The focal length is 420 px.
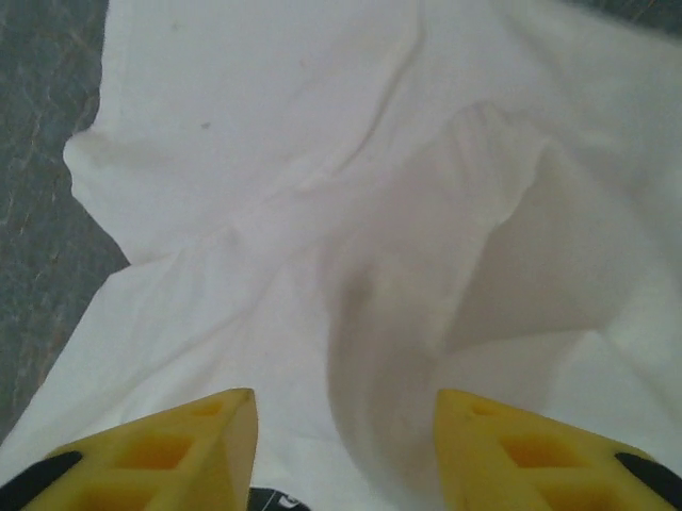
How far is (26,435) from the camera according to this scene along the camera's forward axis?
1.194 ft

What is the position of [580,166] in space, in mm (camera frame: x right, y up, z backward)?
(89, 33, -157)

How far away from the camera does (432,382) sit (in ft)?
0.620

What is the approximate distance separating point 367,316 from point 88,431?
10.50 inches

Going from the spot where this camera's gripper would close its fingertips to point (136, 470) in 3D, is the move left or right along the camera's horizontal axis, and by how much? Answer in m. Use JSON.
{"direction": "left", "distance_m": 0.031}

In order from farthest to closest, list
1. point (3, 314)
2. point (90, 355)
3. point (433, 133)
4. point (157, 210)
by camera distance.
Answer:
point (3, 314) > point (90, 355) > point (157, 210) > point (433, 133)

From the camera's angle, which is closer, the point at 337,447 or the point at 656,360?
the point at 656,360

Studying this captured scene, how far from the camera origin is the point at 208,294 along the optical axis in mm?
248

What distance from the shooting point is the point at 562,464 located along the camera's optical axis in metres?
0.067

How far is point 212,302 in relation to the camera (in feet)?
0.811

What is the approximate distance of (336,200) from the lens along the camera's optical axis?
0.667ft

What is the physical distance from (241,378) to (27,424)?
0.845 ft

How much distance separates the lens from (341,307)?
204 millimetres

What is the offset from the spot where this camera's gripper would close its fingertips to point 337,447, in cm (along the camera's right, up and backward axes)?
(-0.5, -6.6, -12.0)

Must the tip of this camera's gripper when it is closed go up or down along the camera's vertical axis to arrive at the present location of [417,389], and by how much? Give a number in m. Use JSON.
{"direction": "down", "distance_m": 0.028}

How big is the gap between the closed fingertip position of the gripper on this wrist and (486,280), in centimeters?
10.6

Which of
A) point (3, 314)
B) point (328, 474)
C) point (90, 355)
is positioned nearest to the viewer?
point (328, 474)

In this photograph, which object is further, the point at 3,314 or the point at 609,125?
the point at 3,314

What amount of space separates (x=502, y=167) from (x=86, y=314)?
0.975 ft

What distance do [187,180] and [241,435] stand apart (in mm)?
193

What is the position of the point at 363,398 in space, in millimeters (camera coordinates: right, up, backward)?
(9, -71, -202)

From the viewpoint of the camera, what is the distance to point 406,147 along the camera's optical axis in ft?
0.606

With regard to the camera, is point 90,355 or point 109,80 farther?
point 90,355

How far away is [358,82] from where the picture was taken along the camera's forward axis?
190 mm

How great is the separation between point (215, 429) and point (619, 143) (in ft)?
0.532

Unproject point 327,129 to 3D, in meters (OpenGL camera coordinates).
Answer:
(-0.008, 0.059, -0.200)

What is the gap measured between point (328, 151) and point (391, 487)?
16.5 cm
